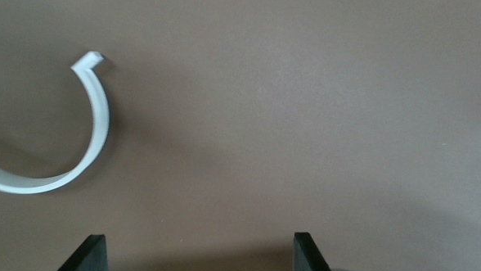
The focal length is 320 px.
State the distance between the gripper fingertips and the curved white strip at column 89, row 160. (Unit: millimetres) 212 mm
